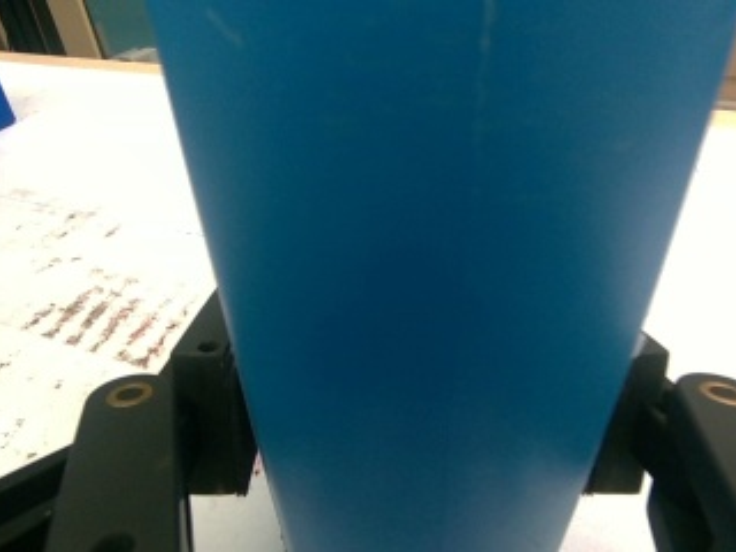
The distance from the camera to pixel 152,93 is 0.444 m.
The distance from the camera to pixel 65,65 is 0.520 m.
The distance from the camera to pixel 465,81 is 0.042 m.
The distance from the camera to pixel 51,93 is 0.450 m.
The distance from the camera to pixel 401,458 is 0.068 m.
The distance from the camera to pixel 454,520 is 0.074 m.
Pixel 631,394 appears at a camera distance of 0.079 m.
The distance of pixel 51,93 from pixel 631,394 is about 0.533 m.
